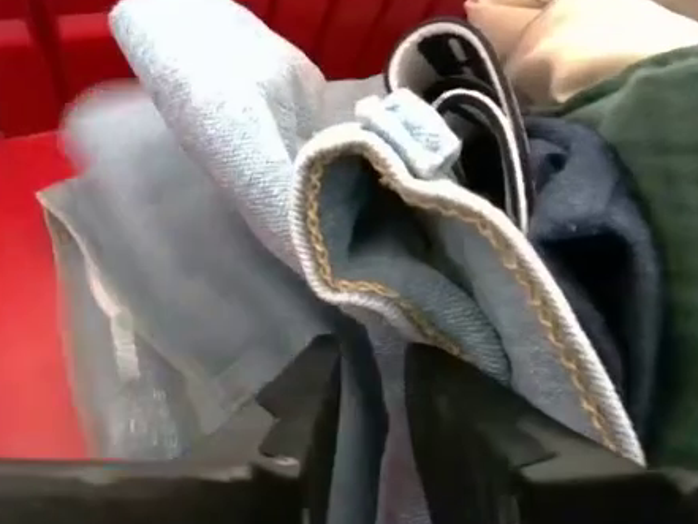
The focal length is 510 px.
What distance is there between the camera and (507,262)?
81 mm

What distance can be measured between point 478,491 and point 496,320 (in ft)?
0.10

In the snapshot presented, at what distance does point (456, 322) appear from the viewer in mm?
91

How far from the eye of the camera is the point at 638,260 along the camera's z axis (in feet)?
0.34

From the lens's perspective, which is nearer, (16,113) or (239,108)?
(239,108)

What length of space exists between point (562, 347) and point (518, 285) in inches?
0.44

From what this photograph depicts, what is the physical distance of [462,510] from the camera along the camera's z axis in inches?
2.75

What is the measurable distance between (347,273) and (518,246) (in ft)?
0.10

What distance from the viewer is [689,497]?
35mm

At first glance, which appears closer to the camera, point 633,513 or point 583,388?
point 633,513

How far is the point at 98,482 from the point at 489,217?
63 millimetres

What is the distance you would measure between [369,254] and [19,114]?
0.21 m

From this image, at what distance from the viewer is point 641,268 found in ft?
0.34

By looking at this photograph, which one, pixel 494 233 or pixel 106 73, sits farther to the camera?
pixel 106 73

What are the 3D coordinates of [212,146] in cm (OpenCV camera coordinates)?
(-2.7, -2.3, 10.1)

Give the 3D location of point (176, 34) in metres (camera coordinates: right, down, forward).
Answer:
(-0.037, -0.049, 0.108)

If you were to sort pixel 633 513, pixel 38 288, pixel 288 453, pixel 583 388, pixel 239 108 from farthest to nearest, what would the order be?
1. pixel 38 288
2. pixel 239 108
3. pixel 583 388
4. pixel 288 453
5. pixel 633 513

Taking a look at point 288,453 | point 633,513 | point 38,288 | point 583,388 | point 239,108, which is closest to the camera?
point 633,513

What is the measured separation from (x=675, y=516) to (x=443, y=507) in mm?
46

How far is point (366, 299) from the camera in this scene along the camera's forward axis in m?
0.09

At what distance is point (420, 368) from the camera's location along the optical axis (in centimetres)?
8.9

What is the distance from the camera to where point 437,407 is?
7.9 cm

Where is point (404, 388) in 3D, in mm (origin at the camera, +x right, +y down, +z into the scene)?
(10, 24, 98)
